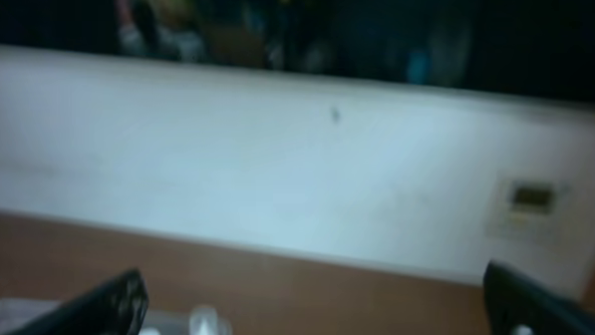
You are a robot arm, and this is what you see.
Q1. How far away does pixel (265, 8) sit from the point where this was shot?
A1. Its depth is about 23.4 in.

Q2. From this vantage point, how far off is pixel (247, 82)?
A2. It's roughly 25.3 in from the lens.

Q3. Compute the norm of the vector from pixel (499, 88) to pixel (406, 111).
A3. Around 6.6 in.

